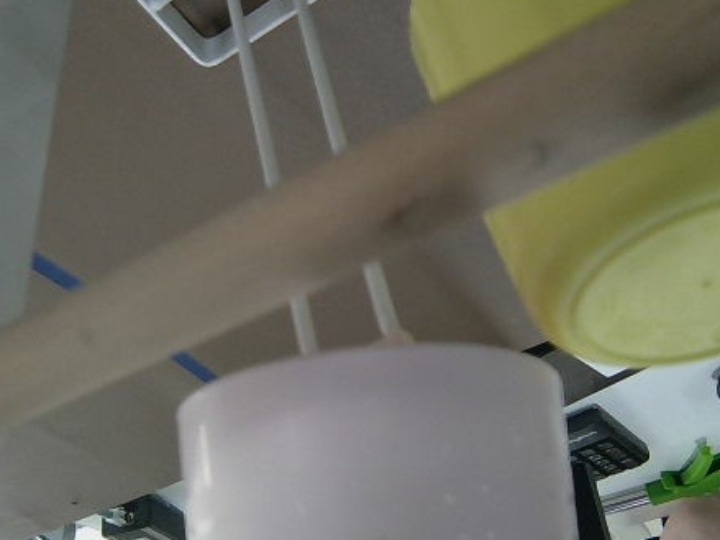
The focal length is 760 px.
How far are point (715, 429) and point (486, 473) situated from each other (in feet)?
2.646

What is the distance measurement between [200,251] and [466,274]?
0.300m

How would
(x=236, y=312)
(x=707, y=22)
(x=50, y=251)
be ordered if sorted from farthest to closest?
(x=50, y=251)
(x=236, y=312)
(x=707, y=22)

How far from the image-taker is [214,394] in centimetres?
10.3

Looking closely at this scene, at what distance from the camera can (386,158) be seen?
0.080m

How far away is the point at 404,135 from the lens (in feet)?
0.264

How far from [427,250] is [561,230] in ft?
0.781

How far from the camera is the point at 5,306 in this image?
0.126 meters

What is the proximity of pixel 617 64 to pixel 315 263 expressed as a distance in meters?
0.036

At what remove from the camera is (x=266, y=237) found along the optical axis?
85 millimetres

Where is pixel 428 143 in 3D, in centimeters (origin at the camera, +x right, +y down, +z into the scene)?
(0.7, -1.3, 7.9)

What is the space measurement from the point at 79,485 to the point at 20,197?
42.2 cm

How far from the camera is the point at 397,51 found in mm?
273

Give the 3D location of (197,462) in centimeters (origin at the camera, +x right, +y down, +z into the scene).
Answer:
(-2.3, 2.7, 10.3)

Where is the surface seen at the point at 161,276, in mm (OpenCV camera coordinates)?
(-24, 1, 90)

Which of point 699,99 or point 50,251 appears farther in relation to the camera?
point 50,251

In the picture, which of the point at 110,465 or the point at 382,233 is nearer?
the point at 382,233

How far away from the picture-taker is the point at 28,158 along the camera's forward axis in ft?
0.488

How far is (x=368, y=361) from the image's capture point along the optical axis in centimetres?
9.6

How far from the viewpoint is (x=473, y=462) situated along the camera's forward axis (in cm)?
9.6

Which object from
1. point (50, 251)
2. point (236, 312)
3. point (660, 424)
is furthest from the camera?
point (660, 424)

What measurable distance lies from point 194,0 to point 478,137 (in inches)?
7.76

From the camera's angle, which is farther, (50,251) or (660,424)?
(660,424)
